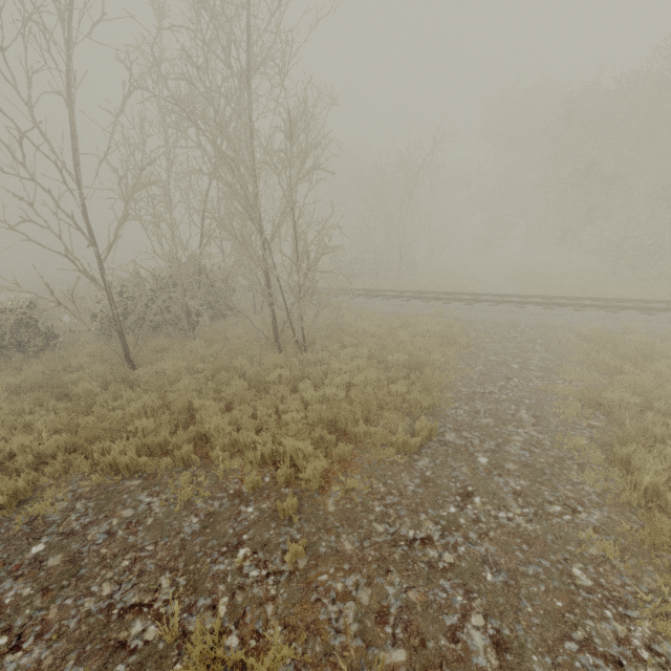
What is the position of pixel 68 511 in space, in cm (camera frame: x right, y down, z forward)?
(-432, 284, 543)

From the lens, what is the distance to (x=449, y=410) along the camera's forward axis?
780cm

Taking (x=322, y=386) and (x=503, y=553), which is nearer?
(x=503, y=553)

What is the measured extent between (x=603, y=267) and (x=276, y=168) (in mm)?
27779

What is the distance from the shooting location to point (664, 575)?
3826mm

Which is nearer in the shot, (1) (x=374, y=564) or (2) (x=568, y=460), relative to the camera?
(1) (x=374, y=564)

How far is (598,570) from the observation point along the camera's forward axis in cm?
404

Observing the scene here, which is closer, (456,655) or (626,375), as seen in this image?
(456,655)

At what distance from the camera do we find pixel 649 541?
4.36 metres

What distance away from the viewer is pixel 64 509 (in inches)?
216

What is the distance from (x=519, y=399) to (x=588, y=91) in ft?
71.8

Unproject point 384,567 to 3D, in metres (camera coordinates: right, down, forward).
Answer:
(0.61, 2.92, 4.22)

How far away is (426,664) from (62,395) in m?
10.3

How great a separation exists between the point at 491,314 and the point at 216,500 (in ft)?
41.8

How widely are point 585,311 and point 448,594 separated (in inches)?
515

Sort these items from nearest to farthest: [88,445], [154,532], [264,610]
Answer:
1. [264,610]
2. [154,532]
3. [88,445]

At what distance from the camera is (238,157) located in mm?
9758

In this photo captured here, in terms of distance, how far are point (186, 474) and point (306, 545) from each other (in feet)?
8.60

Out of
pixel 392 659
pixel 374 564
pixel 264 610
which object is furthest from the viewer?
pixel 374 564

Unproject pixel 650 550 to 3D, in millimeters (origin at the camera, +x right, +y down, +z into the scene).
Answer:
(3965, 2712, 4223)

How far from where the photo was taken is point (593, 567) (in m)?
4.07

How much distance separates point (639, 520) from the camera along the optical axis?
4.68 m

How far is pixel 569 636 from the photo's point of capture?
341 centimetres
